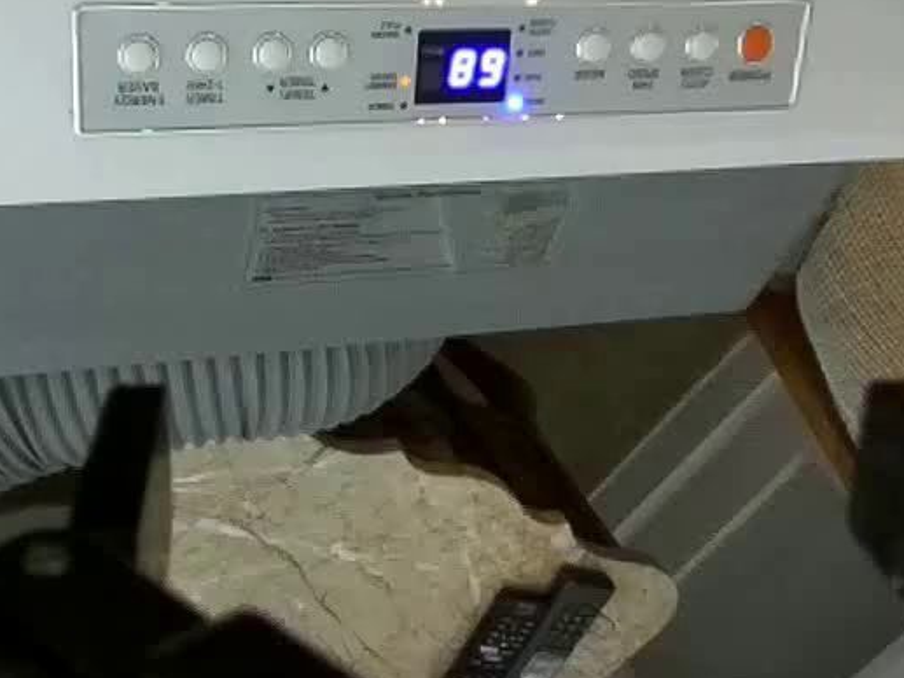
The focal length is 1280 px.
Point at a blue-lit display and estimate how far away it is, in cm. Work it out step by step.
Pixel: (460, 55)
Edge pixels: (418, 66), (509, 66)
Apparent span = 509 - 418 = 91 px
True span ≈ 3.8 cm
Distance = focal length × true span / apparent span = 1280 × 3.8 / 91 = 53.5 cm
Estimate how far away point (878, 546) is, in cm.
15.7
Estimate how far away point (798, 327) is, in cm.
95.2
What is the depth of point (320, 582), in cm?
100.4
